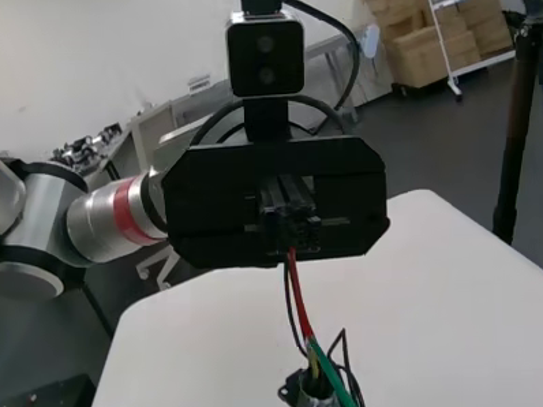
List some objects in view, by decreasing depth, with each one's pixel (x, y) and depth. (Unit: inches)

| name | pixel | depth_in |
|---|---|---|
| cardboard box | [418, 66] | 175.0 |
| cardboard box | [493, 36] | 174.5 |
| cardboard box | [463, 60] | 174.3 |
| cardboard box | [465, 43] | 173.0 |
| cardboard box | [449, 14] | 170.9 |

